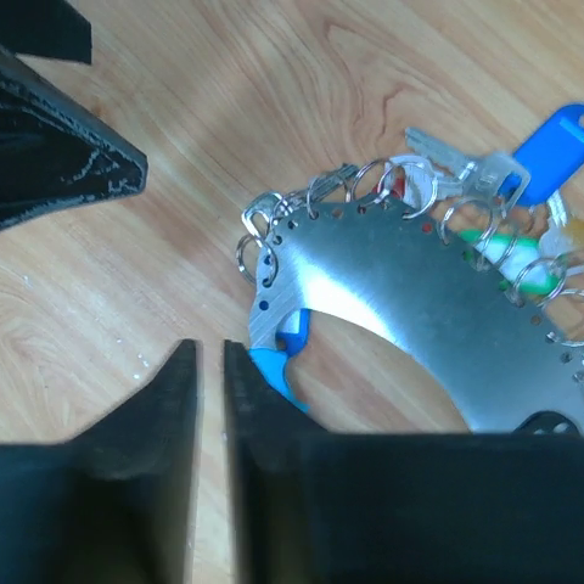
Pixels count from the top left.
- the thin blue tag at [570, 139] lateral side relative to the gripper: Right.
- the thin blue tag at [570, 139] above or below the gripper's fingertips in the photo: Above.
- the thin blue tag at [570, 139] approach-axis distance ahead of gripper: 98 mm.
